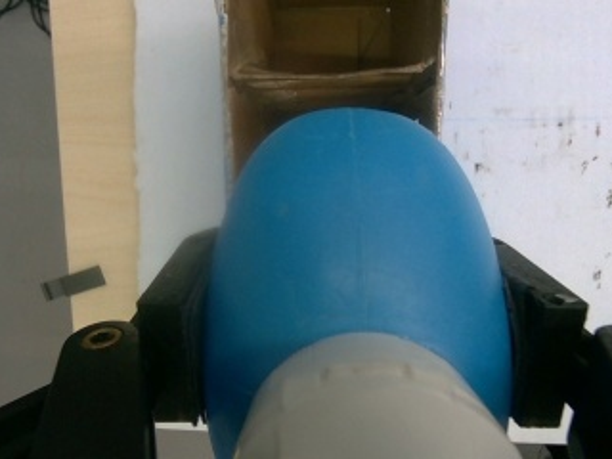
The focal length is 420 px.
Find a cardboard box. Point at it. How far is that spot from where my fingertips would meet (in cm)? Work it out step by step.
Where the fingertips would meet: pixel (332, 257), depth ≈ 11.4 cm
Cardboard box: pixel (331, 52), depth ≈ 35.0 cm
Ahead = object depth − fingertip depth = 35.0 − 11.4 = 23.6 cm
Right of the fingertips ≈ 2.0 cm
Down from the fingertips ≈ -15.7 cm
Total distance = √(ahead² + right² + down²) = √(23.6² + 2.0² + (-15.7)²) = 28.4 cm
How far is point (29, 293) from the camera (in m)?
1.098
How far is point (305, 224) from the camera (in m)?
0.075
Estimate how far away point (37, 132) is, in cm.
104.2
